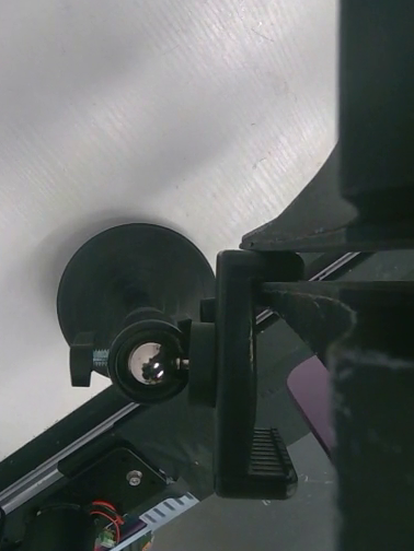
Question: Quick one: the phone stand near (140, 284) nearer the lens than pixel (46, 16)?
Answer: no

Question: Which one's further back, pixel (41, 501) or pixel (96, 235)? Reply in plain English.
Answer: Comparing pixel (41, 501) with pixel (96, 235), the object at greater depth is pixel (41, 501).

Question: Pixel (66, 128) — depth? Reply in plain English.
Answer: From where the picture was taken, pixel (66, 128) is about 26.8 cm away.

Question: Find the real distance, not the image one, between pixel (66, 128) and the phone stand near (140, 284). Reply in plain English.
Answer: The vector from pixel (66, 128) to the phone stand near (140, 284) has a length of 11.4 cm.

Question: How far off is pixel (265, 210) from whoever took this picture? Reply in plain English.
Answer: Seen from the camera, pixel (265, 210) lies at a depth of 31.5 cm.

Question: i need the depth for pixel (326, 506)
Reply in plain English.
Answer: Judging by eye, pixel (326, 506) is 46.5 cm from the camera.

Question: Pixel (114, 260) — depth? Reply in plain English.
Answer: Pixel (114, 260) is at a depth of 29.7 cm.

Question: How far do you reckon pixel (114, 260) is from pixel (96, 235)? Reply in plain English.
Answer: The distance of pixel (114, 260) from pixel (96, 235) is about 2.3 cm.

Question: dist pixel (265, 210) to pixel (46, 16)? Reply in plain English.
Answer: As the crow flies, pixel (265, 210) to pixel (46, 16) is 18.7 cm.

